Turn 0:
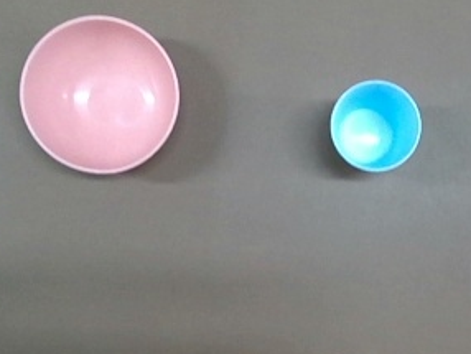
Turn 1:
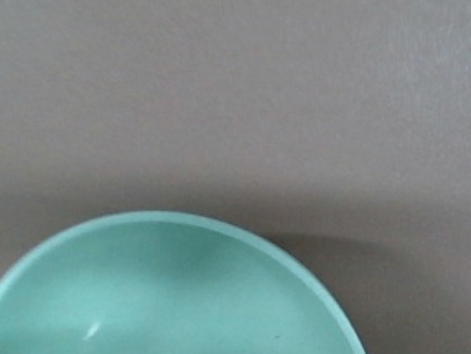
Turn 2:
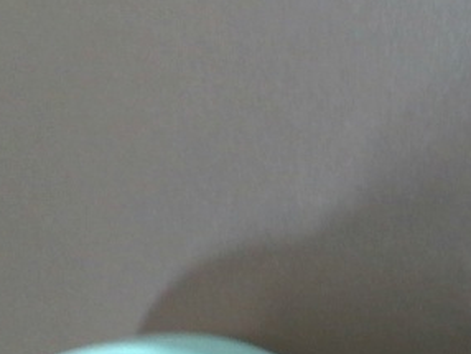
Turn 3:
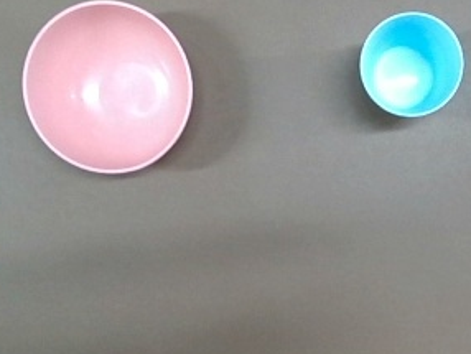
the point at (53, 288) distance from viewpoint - 604 millimetres.
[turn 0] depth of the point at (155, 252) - 627 millimetres.
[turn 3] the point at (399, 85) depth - 538 millimetres.
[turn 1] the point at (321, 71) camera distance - 234 millimetres.
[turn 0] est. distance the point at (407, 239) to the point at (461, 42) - 200 millimetres.
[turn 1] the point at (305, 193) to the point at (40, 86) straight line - 109 millimetres.
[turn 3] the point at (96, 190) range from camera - 594 millimetres.
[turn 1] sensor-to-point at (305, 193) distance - 238 millimetres.
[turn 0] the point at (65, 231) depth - 636 millimetres.
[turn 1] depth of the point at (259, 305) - 236 millimetres.
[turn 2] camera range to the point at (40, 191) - 232 millimetres.
